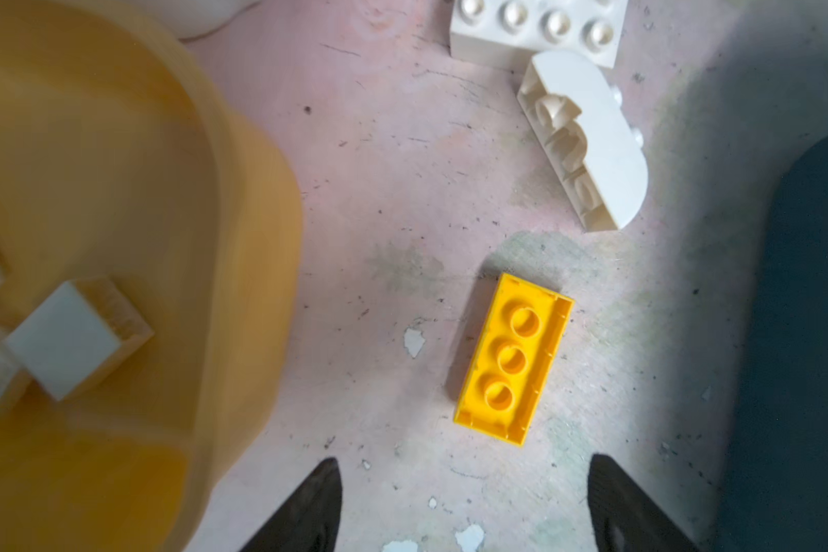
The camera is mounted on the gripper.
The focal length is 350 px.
Compared with the small white brick at (86, 328), the jaws are further to the right in the image.
The correct sideways move for the gripper to avoid the yellow tub at (134, 184) is to the right.
The way the yellow tub at (134, 184) must go, vertically in the frame, to land at the small white brick at (86, 328) is down.
